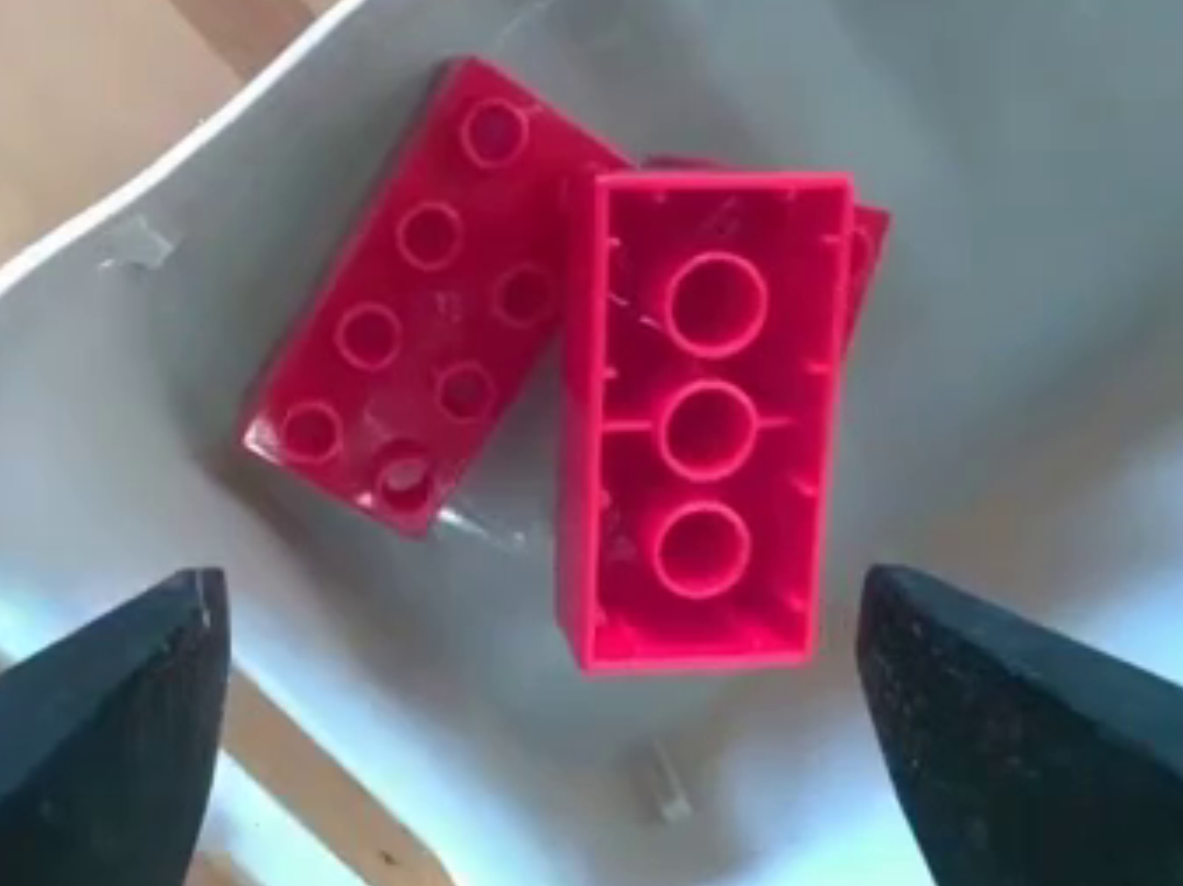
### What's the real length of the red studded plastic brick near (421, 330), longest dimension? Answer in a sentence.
I'd guess 0.062 m.

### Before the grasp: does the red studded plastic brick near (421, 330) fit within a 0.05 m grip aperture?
Yes

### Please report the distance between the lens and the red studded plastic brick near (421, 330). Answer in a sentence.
It's 0.161 m away.

